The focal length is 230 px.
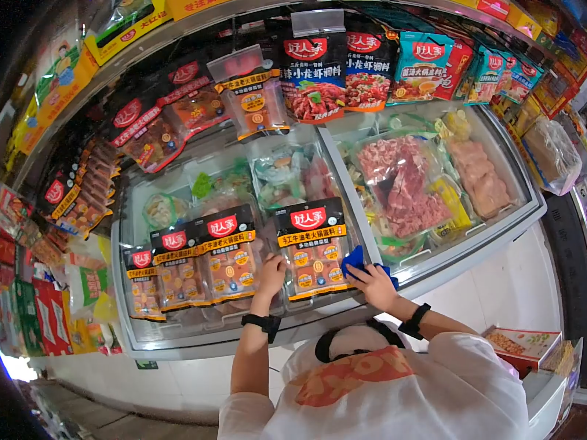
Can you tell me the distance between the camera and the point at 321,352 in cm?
39.7

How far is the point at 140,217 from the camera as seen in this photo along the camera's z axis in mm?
829

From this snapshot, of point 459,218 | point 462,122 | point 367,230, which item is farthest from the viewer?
point 462,122

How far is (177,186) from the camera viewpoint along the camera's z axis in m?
0.88

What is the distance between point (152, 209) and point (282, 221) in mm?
648

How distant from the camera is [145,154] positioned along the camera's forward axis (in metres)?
0.50

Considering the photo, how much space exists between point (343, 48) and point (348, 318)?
0.68 m

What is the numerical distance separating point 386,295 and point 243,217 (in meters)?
0.42

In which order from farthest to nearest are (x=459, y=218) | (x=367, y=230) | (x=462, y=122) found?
1. (x=462, y=122)
2. (x=459, y=218)
3. (x=367, y=230)

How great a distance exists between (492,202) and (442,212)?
1.204ft

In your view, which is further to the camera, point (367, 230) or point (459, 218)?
point (459, 218)

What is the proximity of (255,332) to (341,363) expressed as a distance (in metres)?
0.19

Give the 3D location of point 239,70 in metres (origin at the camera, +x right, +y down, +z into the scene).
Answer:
(-0.099, -0.254, 0.317)

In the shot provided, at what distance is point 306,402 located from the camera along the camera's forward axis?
0.22m

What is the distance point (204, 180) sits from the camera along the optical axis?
3.221 feet

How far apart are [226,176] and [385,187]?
2.290 ft

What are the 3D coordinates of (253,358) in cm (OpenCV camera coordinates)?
(-8.2, 26.3, 36.9)

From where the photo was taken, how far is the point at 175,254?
1.997 feet

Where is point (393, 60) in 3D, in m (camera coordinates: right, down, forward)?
(0.230, -0.389, 0.404)

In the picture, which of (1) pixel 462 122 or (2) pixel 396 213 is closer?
(2) pixel 396 213

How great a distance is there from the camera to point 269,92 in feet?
1.43

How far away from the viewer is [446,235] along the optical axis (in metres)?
0.74

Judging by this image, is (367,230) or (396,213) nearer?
(367,230)
